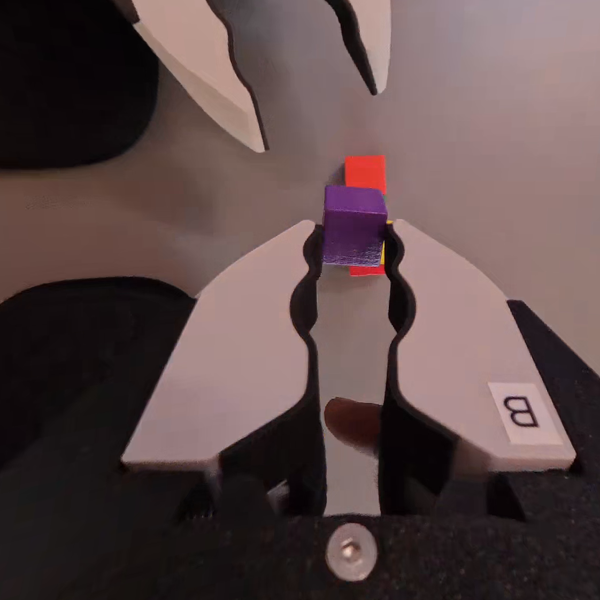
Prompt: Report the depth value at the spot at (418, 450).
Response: 7.2 cm

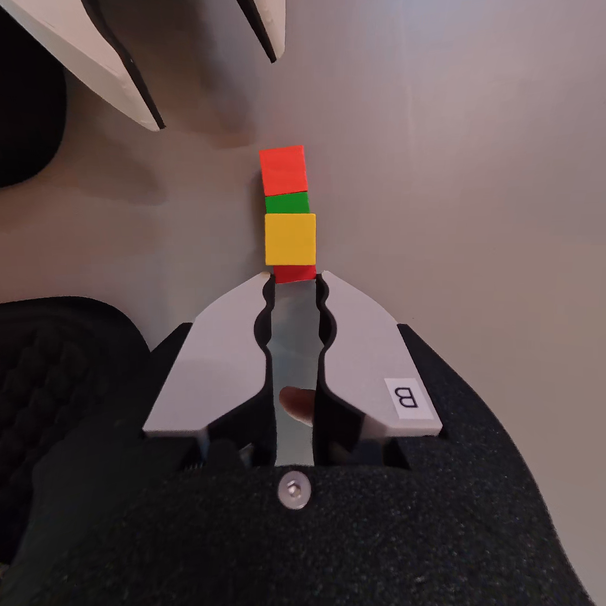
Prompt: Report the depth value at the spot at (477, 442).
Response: 6.3 cm

